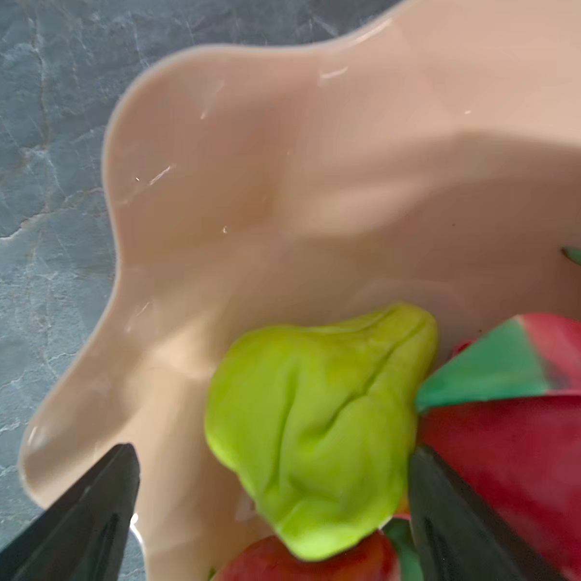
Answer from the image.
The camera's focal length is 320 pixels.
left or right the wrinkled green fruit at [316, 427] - right
